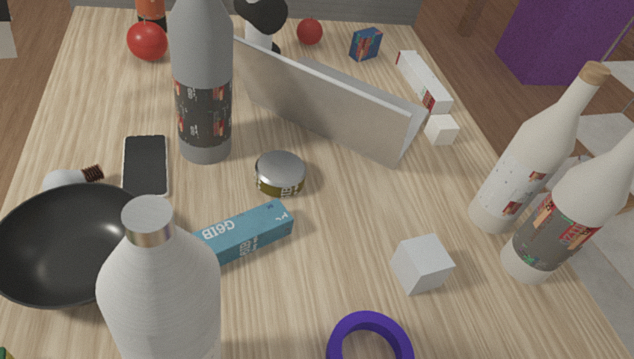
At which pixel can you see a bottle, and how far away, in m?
[161,287], 0.280 m

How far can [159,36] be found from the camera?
2.801 feet

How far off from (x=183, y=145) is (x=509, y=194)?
522mm

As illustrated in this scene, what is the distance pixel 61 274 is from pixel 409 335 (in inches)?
18.07

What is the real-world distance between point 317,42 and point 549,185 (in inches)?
44.81

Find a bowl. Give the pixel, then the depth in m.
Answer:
(60, 244), 0.572 m

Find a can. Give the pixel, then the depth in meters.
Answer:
(279, 173), 0.684 meters

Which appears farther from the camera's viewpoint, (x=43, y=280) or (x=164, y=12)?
(x=164, y=12)

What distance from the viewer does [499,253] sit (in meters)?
0.691

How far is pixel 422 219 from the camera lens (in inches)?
28.12

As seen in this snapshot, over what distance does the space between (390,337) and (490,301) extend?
181mm

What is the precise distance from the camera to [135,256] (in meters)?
0.271

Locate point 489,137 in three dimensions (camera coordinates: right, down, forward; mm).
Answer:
(888, -214, 2196)

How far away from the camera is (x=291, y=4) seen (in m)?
1.091

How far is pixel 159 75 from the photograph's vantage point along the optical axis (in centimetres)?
86.4

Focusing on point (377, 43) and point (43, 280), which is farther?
point (377, 43)

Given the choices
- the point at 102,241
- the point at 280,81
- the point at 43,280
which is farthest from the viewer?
the point at 280,81

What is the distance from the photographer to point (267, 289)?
582 millimetres

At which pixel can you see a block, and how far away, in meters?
(421, 264), 0.581 meters

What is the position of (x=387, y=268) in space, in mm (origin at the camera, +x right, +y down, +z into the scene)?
(105, 133, 636)

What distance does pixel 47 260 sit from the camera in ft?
1.818
